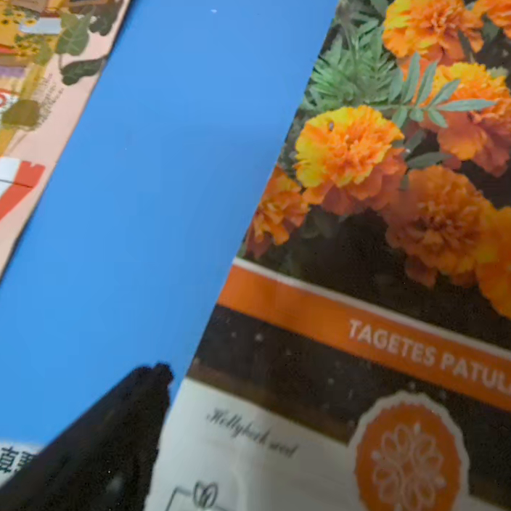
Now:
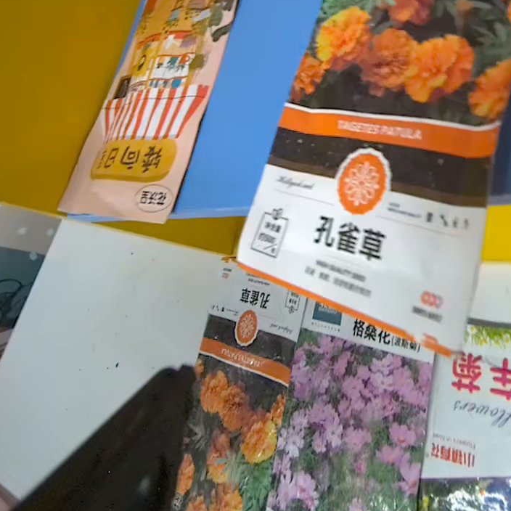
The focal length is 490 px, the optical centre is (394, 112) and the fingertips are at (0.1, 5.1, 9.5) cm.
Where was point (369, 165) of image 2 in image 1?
[423, 432]
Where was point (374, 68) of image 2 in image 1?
[412, 229]
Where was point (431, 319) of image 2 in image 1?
out of view
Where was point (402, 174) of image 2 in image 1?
[490, 464]
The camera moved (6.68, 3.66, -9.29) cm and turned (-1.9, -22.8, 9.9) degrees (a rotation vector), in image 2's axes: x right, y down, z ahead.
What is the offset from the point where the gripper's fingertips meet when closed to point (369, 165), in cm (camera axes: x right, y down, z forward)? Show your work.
In image 1: (423, 432)
Lens distortion: small
Corrected for the turn = (423, 432) rotated by (1.9, 22.8, -9.9) degrees = (694, 422)
Shift in x = 694 - 369 = 325 px
Pixels from centre = 694 - 394 = 300 px
Depth = (focal length * move right - pixels from centre * move ahead) / shift = (490 * 6.68 - 300 * (-9.29)) / 325 = (3273.2 - (-2787)) / 325 = 6060.2 / 325 = 18.6 cm
Right of the camera = (x - centre x) * depth / focal length = (369 - 394) * 18.6 / 490 = -0.9 cm
Down from the camera = (y - centre y) * depth / focal length = (165 - 112) * 18.6 / 490 = 2.0 cm
Offset = (right, down, depth) - fingertips = (-0.9, 2.0, 18.6) - (0.1, 5.1, 9.5) = (-1.0, -3.1, 9.1) cm
Between the fingers? no
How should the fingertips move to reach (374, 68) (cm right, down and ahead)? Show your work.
In image 1: (412, 229)
Lens distortion: small
Corrected for the turn = (412, 229) rotated by (1.9, 22.8, -9.9) degrees = (641, 200)
Shift in x = 641 - 374 = 267 px
Pixels from centre = 641 - 394 = 247 px
Depth = (focal length * move right - pixels from centre * move ahead) / shift = (490 * 6.68 - 247 * (-9.29)) / 267 = (3273.2 - (-2294.63)) / 267 = 5567.83 / 267 = 20.9 cm
Right of the camera: about -0.8 cm
Down from the camera: about -1.7 cm
Offset = (right, down, depth) - fingertips = (-0.8, -1.7, 20.9) - (0.1, 5.1, 9.5) = (-0.9, -6.8, 11.4) cm
Between the fingers? no
